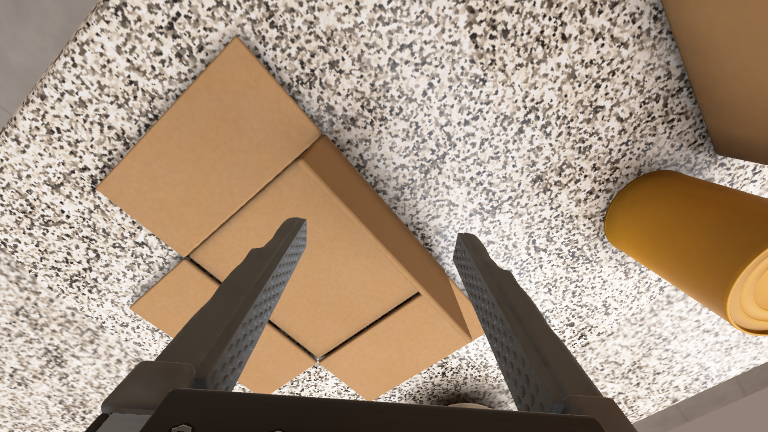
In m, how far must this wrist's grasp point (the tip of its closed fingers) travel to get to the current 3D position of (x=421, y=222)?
0.195

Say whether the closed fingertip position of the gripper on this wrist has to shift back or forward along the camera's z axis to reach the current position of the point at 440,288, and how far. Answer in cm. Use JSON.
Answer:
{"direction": "forward", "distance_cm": 13.4}

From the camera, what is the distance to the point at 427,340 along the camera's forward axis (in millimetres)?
414

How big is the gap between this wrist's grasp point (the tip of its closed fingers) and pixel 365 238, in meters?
0.190

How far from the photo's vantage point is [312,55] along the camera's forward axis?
0.286 metres

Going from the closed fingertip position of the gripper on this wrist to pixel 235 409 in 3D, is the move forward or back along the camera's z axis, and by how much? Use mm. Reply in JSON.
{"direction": "back", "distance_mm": 115}

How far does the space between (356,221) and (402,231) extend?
0.103 metres

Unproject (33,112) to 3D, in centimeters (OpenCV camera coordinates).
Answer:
(-33.9, -10.0, 29.7)

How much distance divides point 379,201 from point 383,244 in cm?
9.1

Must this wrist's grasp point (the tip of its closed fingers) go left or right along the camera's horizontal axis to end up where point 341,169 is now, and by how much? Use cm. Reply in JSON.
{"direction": "left", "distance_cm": 3.7}

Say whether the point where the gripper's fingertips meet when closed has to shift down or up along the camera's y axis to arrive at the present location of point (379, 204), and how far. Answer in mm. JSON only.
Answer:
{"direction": "up", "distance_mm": 25}

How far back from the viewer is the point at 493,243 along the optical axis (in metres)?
0.372

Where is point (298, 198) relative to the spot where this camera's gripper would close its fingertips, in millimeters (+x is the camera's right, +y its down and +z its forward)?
(-92, -32, 167)

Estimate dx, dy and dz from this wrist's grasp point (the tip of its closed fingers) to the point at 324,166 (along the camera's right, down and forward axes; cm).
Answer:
(-4.5, -5.1, 7.1)

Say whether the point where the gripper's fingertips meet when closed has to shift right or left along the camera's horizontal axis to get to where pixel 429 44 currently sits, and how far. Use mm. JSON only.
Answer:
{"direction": "right", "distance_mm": 44}

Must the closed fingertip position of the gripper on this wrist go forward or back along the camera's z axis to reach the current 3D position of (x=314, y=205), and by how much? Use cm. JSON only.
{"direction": "forward", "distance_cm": 17.1}

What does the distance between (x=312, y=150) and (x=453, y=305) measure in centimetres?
19.7

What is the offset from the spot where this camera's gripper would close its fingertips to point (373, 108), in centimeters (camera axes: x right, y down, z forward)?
(-0.9, -12.0, 13.9)

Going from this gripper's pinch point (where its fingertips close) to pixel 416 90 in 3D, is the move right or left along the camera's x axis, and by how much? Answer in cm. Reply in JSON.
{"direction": "right", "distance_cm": 3.3}

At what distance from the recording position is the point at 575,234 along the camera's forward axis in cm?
37.1
